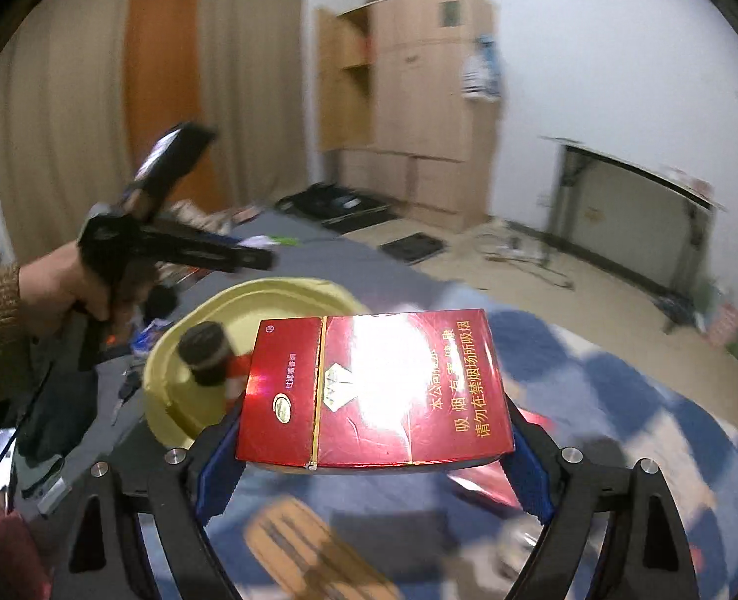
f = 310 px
From where this photo was taken, how far away is the surface at (382, 342)? I need it in millimeters. Roughly is fine. Spell it out.
one hundred nine millimetres
closest to cam between the surface at (325, 148) and the surface at (572, 213)?
the surface at (572, 213)
camera to the surface at (452, 422) distance pls
I need it in millimeters. Roughly is fine. Spell it out.
eighty-nine millimetres
Is the surface at (373, 454) further back in the scene than the surface at (582, 255)? Write 1 for yes and 0 for no.
0
